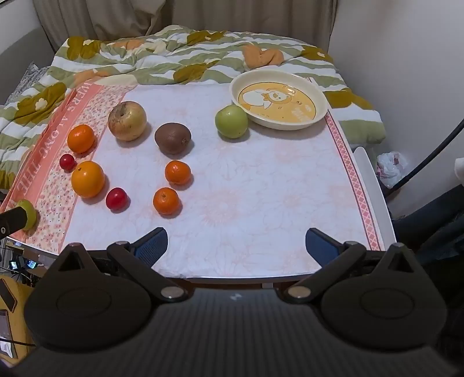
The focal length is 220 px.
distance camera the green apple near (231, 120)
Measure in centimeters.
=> 33.8 cm.
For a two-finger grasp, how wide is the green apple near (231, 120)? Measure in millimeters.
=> 55 mm.
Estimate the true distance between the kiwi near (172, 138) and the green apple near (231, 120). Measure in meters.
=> 0.097 m.
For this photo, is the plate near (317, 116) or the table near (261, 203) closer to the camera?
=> The table.
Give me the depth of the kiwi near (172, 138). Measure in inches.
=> 12.6 in.
